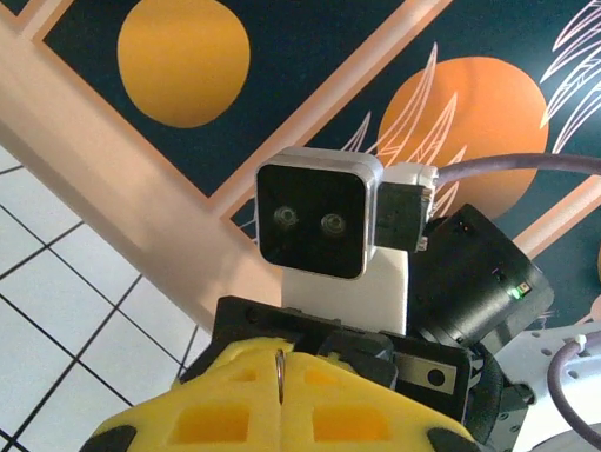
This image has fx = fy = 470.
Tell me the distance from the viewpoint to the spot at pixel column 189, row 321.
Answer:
It's 0.609 m away.
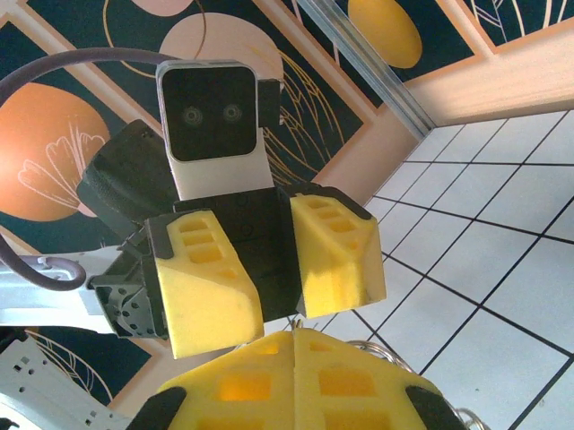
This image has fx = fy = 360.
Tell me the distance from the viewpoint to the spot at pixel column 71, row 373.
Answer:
It's 0.738 m away.
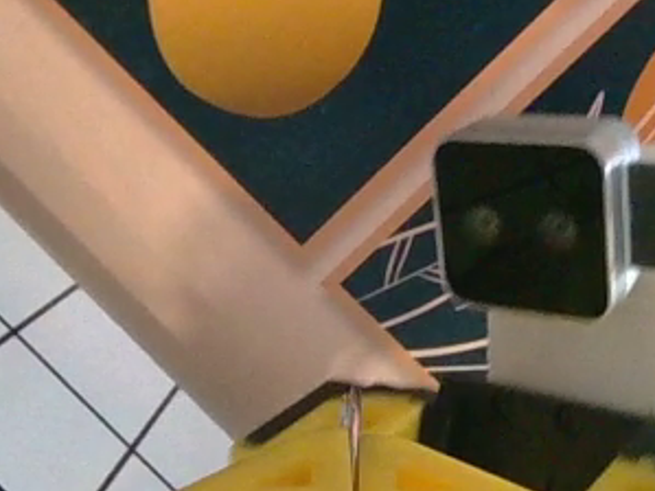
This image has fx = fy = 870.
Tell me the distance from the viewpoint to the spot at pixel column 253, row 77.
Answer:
It's 0.653 m away.
